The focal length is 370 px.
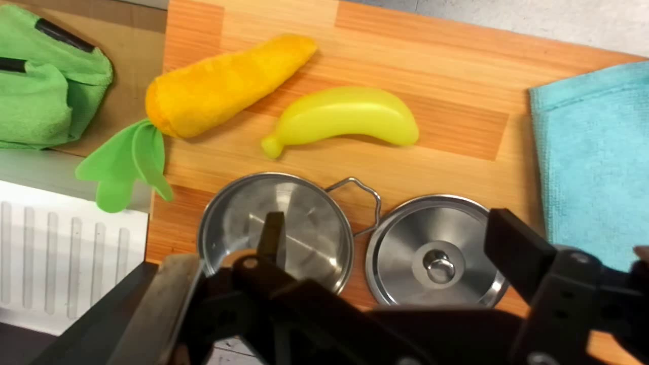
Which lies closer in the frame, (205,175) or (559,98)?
(559,98)

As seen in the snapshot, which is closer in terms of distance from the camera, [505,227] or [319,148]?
[505,227]

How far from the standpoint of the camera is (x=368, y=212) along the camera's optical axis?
0.844 feet

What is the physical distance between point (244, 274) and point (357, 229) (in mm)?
162

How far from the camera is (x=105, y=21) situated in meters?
0.327

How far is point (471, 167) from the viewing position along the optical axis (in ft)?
0.800

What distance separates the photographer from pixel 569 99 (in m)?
0.216

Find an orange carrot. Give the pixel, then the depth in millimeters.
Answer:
(228,86), 218 millimeters

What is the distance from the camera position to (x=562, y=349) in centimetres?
6.8

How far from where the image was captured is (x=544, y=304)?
0.081 m

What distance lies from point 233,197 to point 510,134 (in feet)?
0.598

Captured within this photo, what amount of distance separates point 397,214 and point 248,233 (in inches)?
4.07

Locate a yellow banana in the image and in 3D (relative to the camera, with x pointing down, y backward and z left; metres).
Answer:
(345,116), at (-0.040, -0.224, -0.013)

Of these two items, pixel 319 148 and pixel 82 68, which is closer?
pixel 319 148

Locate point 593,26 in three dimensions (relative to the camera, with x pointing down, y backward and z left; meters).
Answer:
(-0.101, -0.239, -0.173)

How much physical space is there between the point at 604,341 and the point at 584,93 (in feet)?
0.554

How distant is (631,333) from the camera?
102 mm

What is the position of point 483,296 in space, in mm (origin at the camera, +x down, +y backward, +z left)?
(80, -260, -112)

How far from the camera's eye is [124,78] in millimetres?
342
